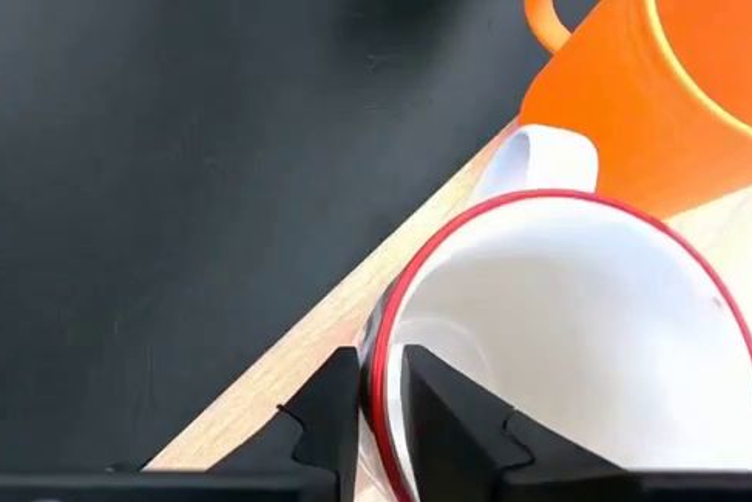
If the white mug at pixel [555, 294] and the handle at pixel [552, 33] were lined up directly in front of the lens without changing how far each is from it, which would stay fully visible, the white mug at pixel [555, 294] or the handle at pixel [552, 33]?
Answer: the white mug
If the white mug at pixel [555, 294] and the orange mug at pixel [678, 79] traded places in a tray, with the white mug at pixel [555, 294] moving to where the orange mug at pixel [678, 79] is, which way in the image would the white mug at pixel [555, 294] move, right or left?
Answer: right
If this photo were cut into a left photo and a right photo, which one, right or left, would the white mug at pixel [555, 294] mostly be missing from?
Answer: left
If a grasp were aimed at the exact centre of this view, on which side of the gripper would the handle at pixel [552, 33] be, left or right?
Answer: right
